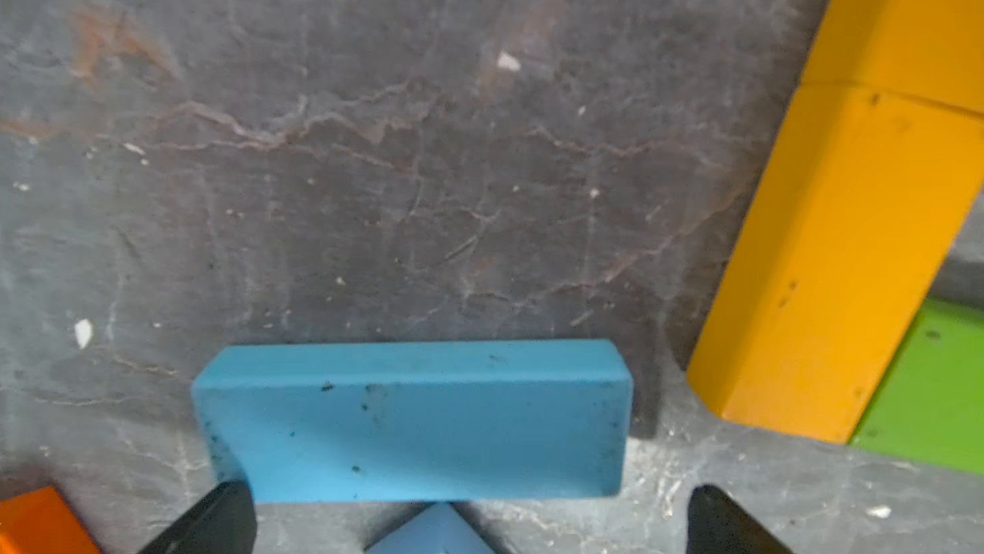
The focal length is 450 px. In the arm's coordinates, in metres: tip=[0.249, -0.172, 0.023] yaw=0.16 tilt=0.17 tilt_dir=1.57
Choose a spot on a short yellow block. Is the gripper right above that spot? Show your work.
Short yellow block: at (881, 162)
Where the gripper would land: (464, 509)
Gap right in the image ≈ 0.070 m
Gap up in the image ≈ 0.068 m
Image right, in the arm's axes = (cos(yaw), sin(yaw)) = (cos(0.16), sin(0.16)) = (0.987, 0.159)
Image up, in the arm's axes = (-sin(yaw), cos(yaw)) = (-0.159, 0.987)
Move = gap right * image right + gap up * image up = 0.070 * (0.987, 0.159) + 0.068 * (-0.159, 0.987) = (0.058, 0.078) m
Goal = tip + move = (0.249, -0.172) + (0.058, 0.078) = (0.307, -0.094) m
Length of the move = sqrt(0.058^2 + 0.078^2) = 0.097 m
Lined up (within 0.02 m)? 0.097 >= 0.02, so no
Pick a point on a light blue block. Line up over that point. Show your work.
Light blue block: at (371, 420)
Where the gripper would land: (464, 509)
Gap right in the image ≈ -0.019 m
Gap up in the image ≈ 0.021 m
Image right, in the arm's axes = (cos(yaw), sin(yaw)) = (cos(0.16), sin(0.16)) = (0.987, 0.159)
Image up, in the arm's axes = (-sin(yaw), cos(yaw)) = (-0.159, 0.987)
Move = gap right * image right + gap up * image up = -0.019 * (0.987, 0.159) + 0.021 * (-0.159, 0.987) = (-0.022, 0.018) m
Goal = tip + move = (0.249, -0.172) + (-0.022, 0.018) = (0.227, -0.154) m
Length of the move = sqrt((-0.022)^2 + 0.018^2) = 0.028 m
Lined up before the move (within 0.02 m)? 0.028 >= 0.02, so no
